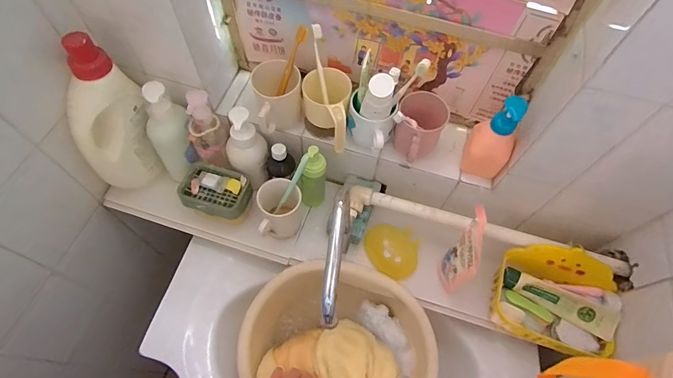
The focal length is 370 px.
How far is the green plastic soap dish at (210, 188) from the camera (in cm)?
69.2
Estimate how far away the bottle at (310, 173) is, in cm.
68.8
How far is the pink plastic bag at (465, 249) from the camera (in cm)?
61.9
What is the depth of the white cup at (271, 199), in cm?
68.7
